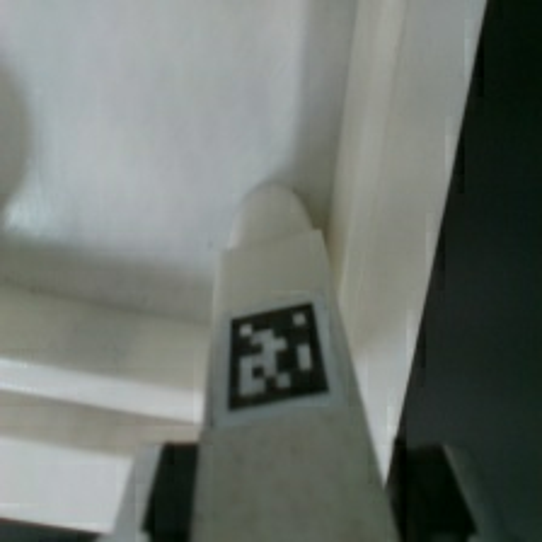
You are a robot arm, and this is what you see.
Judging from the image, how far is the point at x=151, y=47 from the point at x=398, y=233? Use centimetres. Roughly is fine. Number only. 9
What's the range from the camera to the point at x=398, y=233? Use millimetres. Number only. 117
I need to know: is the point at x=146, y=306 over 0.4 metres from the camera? No
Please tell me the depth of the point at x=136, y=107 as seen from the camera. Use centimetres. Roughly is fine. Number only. 13
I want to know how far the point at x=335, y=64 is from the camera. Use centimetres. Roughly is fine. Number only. 13
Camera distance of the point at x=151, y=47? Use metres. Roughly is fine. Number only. 0.13
